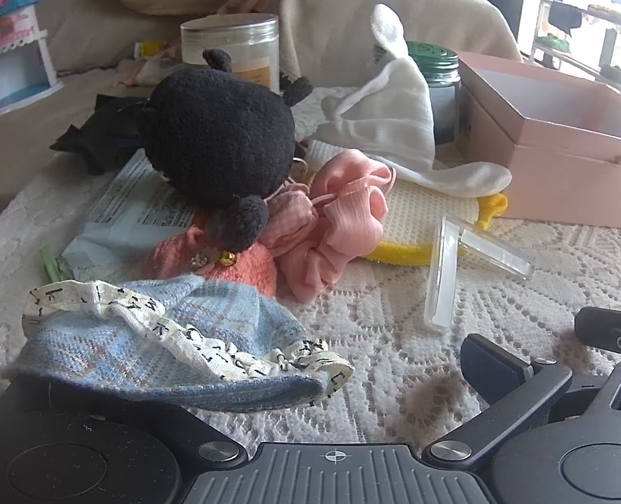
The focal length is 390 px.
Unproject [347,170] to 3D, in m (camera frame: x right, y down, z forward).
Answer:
(0.017, -0.038, 0.180)

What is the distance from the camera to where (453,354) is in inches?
6.13

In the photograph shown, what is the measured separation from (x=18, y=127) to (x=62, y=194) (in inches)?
20.67

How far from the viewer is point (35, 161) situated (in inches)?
19.00

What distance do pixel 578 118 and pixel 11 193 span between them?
0.748 meters

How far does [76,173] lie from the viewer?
0.278 meters

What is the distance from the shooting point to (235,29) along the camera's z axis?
0.233m

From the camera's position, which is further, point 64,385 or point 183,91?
point 183,91

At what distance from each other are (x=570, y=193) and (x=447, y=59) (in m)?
0.127

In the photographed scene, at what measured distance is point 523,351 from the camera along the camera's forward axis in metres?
0.155

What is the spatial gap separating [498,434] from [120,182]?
0.244m

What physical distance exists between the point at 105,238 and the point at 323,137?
0.152m

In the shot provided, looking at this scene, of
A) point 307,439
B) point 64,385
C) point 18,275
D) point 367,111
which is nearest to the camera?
point 64,385

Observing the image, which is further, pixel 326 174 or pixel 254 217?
pixel 326 174

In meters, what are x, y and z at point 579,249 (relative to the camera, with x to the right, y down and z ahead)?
(0.170, -0.001, 0.207)

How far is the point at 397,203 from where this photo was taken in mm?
210

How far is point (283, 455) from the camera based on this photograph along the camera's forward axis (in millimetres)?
62

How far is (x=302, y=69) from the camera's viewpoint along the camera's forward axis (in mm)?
400

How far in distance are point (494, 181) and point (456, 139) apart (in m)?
0.087

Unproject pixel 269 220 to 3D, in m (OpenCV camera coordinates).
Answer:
(-0.018, -0.014, 0.172)

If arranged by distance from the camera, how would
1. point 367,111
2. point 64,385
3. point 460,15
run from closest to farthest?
point 64,385 → point 367,111 → point 460,15

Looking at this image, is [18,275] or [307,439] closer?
[307,439]

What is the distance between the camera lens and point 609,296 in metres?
0.177
